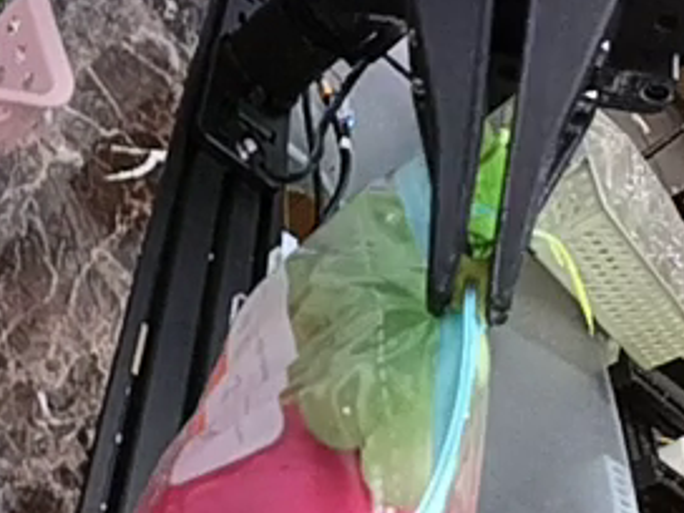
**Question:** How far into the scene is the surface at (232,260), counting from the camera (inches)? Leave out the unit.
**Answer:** 18.7

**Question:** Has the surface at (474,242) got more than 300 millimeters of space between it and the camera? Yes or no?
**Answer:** No.

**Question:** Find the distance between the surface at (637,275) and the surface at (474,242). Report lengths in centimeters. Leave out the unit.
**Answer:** 63.7

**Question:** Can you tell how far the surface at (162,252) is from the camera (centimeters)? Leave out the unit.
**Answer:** 44.3

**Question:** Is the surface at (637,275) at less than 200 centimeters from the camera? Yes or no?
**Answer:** Yes.

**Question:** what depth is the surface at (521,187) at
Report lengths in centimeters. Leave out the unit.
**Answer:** 17.1

